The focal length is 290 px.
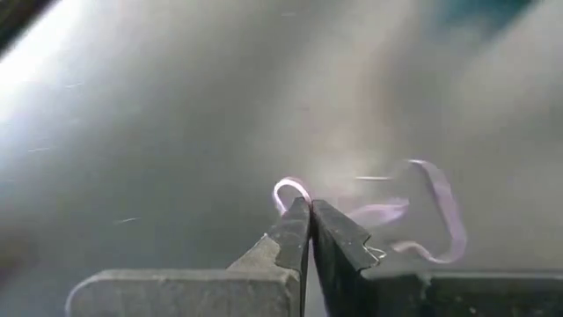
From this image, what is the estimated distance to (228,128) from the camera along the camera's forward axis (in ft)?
0.760

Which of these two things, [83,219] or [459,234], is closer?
[83,219]

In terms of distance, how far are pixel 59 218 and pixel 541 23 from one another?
455mm

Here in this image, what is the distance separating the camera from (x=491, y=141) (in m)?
0.250

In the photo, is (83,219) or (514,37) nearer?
(83,219)

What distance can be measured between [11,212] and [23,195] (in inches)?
0.55

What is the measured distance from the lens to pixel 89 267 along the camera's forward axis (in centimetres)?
20.9

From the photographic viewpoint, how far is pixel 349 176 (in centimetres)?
23.5

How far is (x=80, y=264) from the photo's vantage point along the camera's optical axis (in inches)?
8.22

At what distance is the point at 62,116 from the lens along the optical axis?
0.222 m

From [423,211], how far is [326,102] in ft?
0.400

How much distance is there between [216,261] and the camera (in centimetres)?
21.7

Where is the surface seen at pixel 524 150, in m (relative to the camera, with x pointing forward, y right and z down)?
(0.252, 0.216, -0.010)

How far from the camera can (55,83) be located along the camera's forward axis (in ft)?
0.737

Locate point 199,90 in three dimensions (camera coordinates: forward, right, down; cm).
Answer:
(23.4, -7.0, -5.8)

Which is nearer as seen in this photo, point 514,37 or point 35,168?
point 35,168

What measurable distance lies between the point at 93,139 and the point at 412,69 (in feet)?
0.897

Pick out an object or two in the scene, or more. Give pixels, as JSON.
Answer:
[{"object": "thin pale rubber band", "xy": [289, 187]}]
